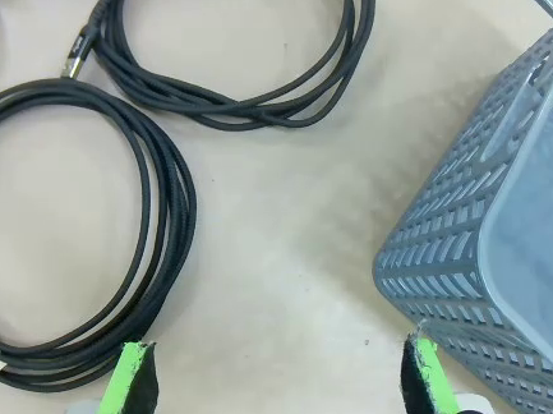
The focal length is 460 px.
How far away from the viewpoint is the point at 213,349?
24.2cm

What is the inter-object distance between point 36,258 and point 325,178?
17.2 cm

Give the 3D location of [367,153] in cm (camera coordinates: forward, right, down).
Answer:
(27.7, 5.5, -3.2)

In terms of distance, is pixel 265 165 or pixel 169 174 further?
pixel 265 165

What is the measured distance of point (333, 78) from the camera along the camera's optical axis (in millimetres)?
261

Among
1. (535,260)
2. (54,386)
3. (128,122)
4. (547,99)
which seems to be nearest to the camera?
(547,99)

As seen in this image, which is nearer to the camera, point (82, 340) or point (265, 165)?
point (82, 340)

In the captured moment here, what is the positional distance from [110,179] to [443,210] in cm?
17.6

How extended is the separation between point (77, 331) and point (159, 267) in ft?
0.18

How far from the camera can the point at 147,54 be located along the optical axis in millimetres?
264

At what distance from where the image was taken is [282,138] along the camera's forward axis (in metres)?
0.27

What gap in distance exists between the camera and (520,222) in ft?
0.93

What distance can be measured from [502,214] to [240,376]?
0.20 meters

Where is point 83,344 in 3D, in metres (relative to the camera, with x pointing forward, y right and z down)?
(0.224, -0.103, 0.072)

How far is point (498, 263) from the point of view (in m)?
0.28

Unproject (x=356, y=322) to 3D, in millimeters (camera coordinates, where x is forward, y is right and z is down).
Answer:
(259, 46, 67)

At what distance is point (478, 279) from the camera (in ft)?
0.47

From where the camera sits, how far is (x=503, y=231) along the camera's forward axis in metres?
0.28

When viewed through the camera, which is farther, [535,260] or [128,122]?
[535,260]

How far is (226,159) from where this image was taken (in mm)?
261

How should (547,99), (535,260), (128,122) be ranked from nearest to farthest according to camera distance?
1. (547,99)
2. (128,122)
3. (535,260)

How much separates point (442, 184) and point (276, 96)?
0.10 metres

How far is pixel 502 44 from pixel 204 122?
0.24 m
